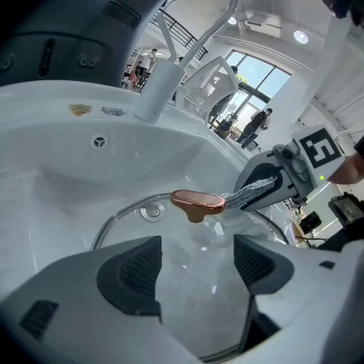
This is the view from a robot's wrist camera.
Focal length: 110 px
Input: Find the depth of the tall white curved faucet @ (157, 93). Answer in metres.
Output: Approximately 0.156 m.
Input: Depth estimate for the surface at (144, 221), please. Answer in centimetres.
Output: Around 23.8 cm.
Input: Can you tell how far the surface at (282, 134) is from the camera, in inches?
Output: Its depth is about 107.5 in.
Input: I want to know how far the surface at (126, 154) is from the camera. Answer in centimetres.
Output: 19.6 cm from the camera.
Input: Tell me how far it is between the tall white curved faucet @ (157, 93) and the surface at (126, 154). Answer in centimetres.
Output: approx 12.3 cm
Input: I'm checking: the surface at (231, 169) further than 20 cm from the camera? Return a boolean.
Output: True
